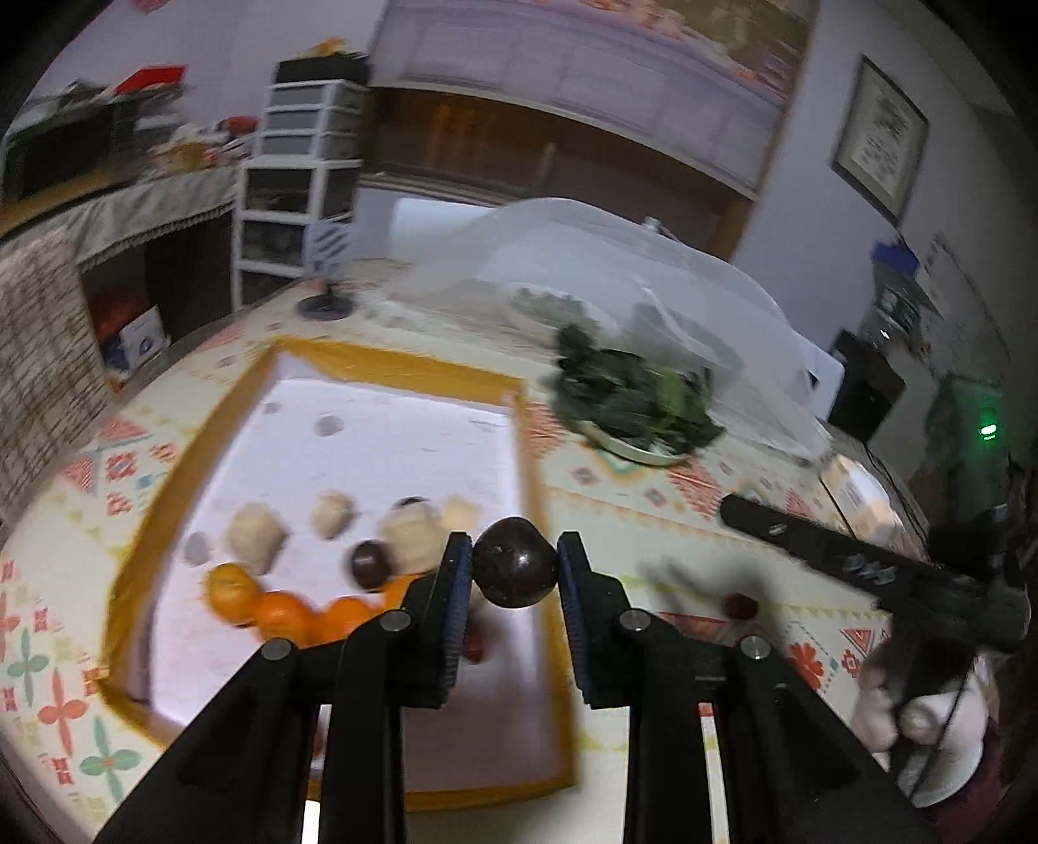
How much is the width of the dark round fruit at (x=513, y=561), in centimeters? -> approx. 2.4 cm
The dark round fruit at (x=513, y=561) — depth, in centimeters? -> approx. 11.1 cm
